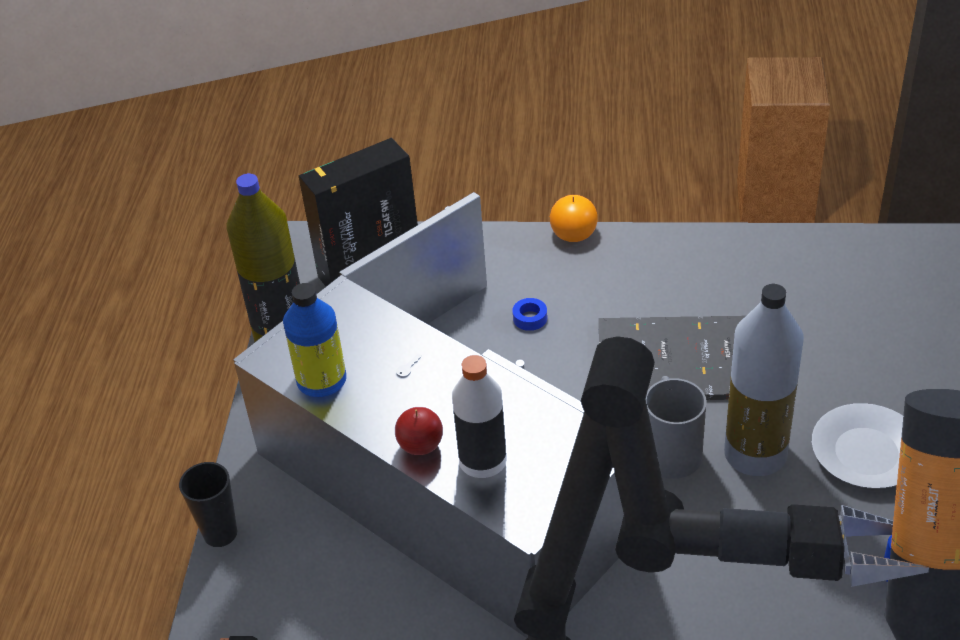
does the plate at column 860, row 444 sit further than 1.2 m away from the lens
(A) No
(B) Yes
(B) Yes
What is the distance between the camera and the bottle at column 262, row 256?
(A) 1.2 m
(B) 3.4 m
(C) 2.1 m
(C) 2.1 m
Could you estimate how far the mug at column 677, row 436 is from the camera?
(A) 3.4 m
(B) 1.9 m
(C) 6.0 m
(B) 1.9 m
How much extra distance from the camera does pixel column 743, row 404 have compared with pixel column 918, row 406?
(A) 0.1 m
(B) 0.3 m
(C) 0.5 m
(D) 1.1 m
(C) 0.5 m
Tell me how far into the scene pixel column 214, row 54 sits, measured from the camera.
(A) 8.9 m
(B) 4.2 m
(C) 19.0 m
(B) 4.2 m
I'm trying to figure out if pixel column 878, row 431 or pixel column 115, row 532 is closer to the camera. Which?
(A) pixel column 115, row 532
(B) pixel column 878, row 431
(B) pixel column 878, row 431
